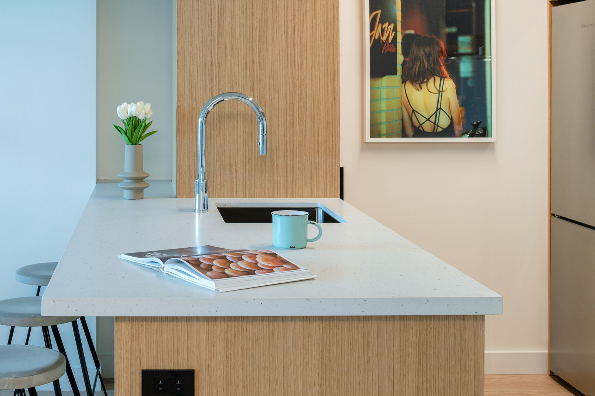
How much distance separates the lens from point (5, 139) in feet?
9.41

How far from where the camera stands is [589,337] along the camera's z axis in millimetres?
2794

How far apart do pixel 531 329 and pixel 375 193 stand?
107cm

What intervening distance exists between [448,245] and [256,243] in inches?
72.0

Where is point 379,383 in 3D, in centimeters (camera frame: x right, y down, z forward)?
(14, 32, 108)

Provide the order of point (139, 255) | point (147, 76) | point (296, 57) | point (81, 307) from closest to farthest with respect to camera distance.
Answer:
point (81, 307), point (139, 255), point (296, 57), point (147, 76)

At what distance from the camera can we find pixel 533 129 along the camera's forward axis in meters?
3.11

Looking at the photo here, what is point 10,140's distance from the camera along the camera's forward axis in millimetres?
2872

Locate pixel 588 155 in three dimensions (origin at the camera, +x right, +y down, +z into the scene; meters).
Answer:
(1.29, -0.19, 2.75)

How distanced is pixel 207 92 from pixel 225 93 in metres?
0.21

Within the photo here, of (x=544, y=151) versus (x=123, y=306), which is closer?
(x=123, y=306)

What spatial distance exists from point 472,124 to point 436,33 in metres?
0.48

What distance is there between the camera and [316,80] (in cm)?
251

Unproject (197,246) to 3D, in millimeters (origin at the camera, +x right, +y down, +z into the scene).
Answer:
(-236, 114, 1462)

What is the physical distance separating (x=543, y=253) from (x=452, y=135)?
779 mm

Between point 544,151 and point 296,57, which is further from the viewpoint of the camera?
point 544,151

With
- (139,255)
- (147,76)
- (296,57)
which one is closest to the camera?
(139,255)

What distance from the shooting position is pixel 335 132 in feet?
8.33

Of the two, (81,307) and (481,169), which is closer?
(81,307)

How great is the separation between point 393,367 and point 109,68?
2363 millimetres

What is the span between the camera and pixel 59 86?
2887 millimetres

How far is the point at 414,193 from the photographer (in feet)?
10.3

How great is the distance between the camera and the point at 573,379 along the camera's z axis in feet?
9.63
